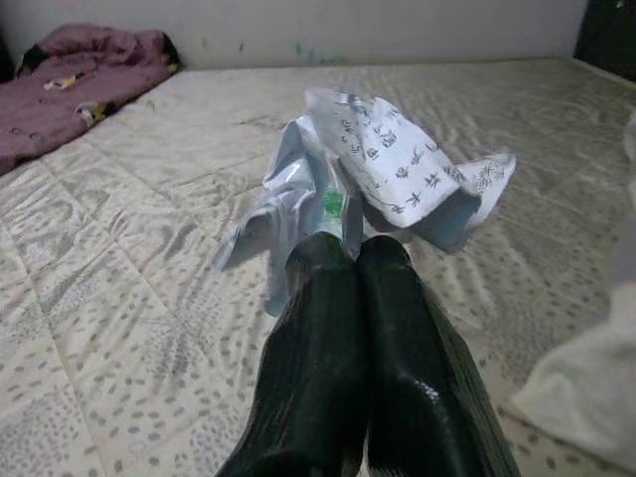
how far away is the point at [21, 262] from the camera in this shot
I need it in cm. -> 48.7 cm, roughly.
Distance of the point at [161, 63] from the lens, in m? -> Maybe 1.235 m.
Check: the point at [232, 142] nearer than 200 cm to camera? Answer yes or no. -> Yes
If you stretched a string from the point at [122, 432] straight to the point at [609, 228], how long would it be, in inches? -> That's roughly 22.0 in.
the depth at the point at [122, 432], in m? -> Its depth is about 0.296 m.
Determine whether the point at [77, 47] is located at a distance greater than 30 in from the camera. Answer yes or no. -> Yes
